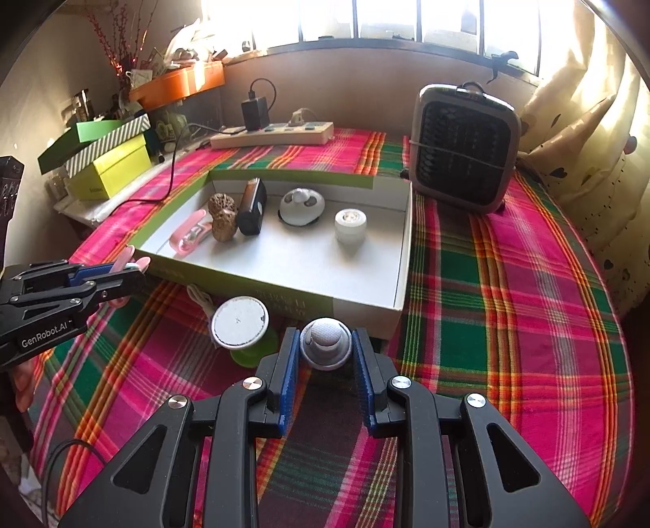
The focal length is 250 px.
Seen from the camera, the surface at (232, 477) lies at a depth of 4.1 centimetres.
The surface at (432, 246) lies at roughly 20.7 centimetres from the camera.
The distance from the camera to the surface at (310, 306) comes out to 14.2 centimetres.
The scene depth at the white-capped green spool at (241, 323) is 12.8 centimetres.
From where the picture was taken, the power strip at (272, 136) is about 40.5 centimetres away.
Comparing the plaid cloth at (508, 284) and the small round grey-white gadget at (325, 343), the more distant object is the plaid cloth.
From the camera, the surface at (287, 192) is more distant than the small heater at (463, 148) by 6.5 centimetres.
